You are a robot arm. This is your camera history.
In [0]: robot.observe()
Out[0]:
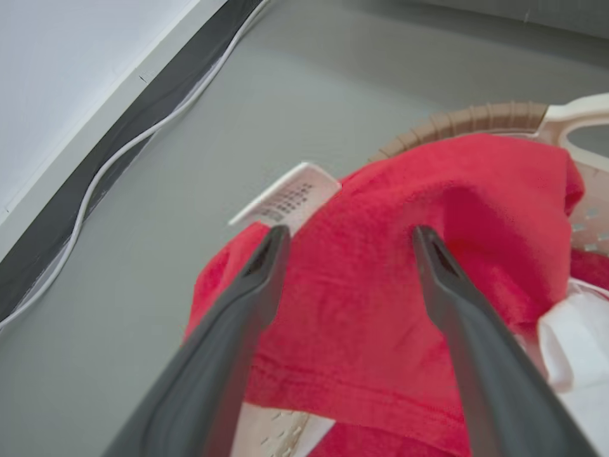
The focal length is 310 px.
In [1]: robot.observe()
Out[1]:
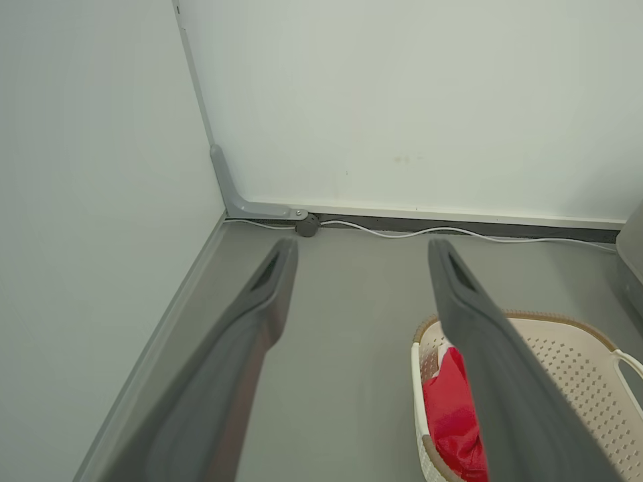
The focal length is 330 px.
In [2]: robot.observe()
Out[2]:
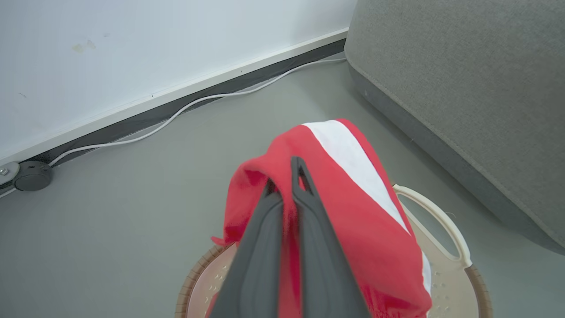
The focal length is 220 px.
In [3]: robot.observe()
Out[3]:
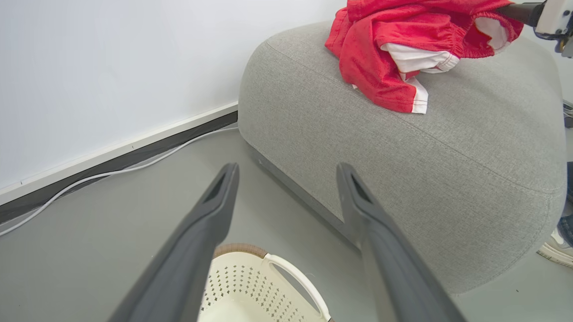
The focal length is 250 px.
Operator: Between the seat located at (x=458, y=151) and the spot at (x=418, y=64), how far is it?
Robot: 11.4cm
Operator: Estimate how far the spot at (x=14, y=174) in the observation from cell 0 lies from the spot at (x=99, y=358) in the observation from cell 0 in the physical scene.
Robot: 20.5cm
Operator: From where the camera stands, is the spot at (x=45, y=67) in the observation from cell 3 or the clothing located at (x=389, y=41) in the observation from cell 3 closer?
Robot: the clothing located at (x=389, y=41) in the observation from cell 3
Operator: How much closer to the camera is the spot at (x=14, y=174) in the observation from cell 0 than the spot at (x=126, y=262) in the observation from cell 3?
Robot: 6.6cm
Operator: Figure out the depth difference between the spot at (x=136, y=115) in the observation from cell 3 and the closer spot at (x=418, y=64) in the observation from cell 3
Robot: 19.5cm
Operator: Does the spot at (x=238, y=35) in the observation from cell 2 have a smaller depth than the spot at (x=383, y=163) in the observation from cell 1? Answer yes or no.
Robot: yes
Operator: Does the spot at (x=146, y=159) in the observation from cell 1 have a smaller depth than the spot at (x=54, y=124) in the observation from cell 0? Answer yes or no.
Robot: no
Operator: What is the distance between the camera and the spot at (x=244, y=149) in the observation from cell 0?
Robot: 33.8cm
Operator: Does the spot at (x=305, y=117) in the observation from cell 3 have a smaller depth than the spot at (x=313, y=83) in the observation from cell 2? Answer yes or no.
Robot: yes
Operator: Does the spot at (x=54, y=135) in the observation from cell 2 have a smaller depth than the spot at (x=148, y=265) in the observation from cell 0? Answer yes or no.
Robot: no
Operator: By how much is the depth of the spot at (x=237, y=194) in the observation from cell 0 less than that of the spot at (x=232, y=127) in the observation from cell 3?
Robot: 36.3cm
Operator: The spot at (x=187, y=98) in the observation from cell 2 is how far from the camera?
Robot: 45.8cm
